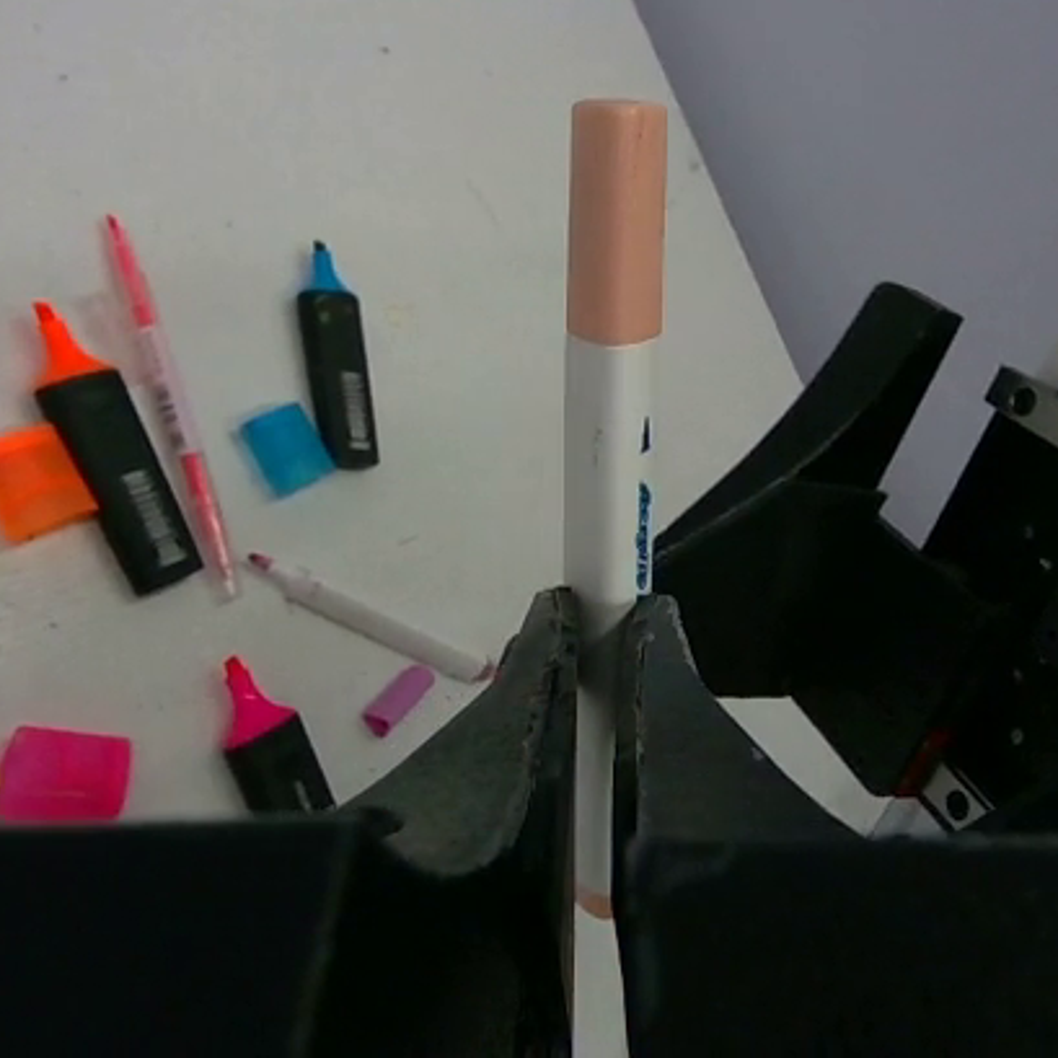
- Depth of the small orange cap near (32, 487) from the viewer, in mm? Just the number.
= 303
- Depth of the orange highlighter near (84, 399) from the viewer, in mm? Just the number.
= 320
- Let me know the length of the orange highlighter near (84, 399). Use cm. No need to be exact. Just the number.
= 10
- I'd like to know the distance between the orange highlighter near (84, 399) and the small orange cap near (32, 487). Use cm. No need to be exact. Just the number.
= 3
